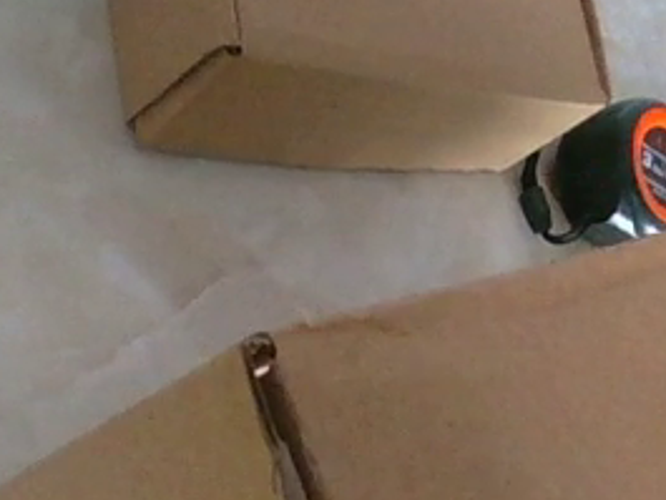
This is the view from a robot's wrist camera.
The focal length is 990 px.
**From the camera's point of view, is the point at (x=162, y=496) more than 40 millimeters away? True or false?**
True

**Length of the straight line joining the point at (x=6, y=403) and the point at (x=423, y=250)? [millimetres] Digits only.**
149

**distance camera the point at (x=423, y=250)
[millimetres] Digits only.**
326

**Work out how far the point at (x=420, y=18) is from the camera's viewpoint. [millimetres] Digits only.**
274

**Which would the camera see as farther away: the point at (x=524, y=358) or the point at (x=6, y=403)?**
point at (x=6, y=403)

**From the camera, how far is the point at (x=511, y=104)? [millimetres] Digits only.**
297

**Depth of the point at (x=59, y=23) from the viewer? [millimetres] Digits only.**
263

